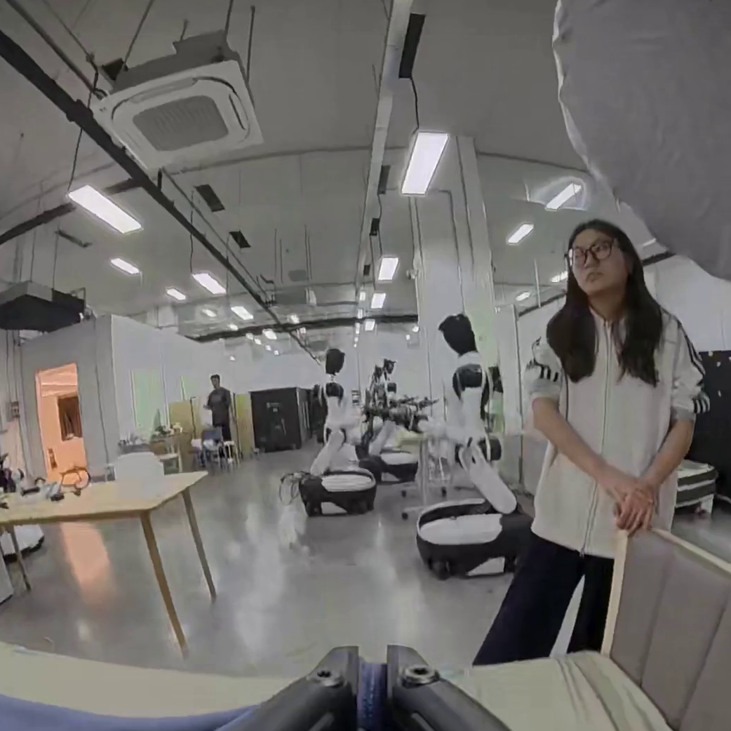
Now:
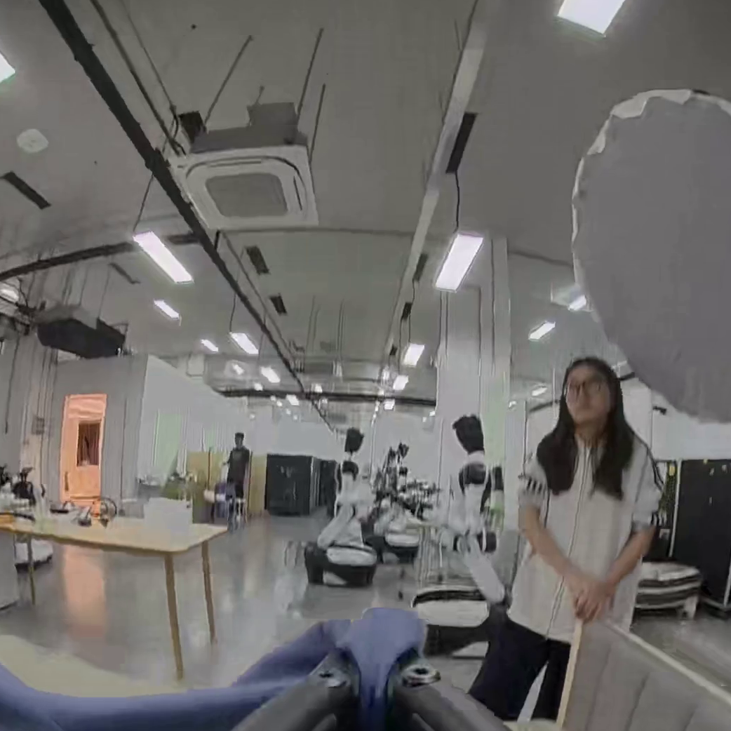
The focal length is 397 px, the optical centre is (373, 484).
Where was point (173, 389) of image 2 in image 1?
[144, 344]
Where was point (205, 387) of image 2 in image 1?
[178, 336]
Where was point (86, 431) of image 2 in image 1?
[66, 405]
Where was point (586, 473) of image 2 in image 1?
[610, 354]
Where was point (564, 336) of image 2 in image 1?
[544, 237]
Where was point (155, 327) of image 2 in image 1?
[115, 287]
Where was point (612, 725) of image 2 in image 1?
[677, 661]
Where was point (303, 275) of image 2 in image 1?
[261, 206]
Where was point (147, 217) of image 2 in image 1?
[82, 173]
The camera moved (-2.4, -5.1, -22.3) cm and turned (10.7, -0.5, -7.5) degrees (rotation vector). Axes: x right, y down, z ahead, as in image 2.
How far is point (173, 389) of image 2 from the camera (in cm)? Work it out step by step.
Same point in image 1: (144, 344)
Lens distortion: too large to triangulate
Estimated depth ≈ 690.6 cm
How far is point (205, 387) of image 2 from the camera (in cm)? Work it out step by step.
Same point in image 1: (178, 336)
Lens distortion: too large to triangulate
Estimated depth ≈ 751.4 cm
